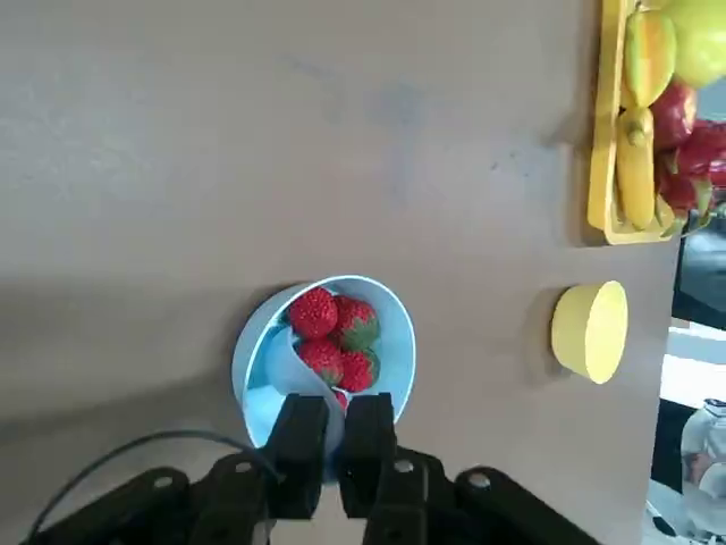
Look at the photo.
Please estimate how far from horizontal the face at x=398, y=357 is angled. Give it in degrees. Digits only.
76
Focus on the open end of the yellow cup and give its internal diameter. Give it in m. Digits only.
0.111
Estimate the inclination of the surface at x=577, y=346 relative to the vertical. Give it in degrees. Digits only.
12
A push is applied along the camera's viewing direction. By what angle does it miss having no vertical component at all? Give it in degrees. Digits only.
50
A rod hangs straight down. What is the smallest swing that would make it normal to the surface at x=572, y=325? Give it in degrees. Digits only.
74
